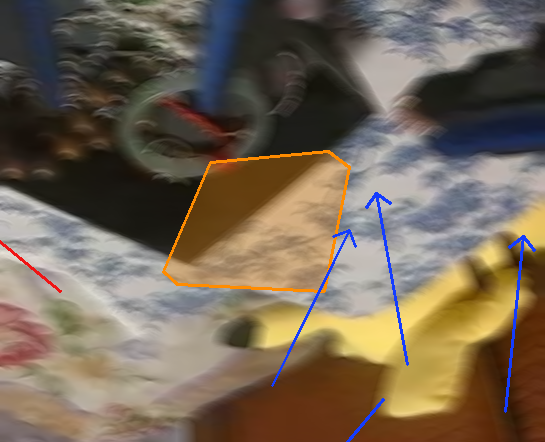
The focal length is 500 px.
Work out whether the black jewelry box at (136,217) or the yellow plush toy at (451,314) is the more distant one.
The yellow plush toy

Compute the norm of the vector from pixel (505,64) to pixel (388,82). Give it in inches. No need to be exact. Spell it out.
Six inches

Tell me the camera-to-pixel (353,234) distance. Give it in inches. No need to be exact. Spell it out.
Fourteen inches

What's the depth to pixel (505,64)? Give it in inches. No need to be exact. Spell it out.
Five inches

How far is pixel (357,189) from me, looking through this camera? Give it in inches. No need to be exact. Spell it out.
Thirteen inches

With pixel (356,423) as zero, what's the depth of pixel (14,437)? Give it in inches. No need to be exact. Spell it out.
Twenty-seven inches

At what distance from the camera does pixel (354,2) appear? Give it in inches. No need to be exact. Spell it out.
Nine inches

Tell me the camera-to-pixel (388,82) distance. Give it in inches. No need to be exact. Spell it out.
Ten inches

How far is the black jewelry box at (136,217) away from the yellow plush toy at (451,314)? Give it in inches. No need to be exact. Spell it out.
Twenty inches

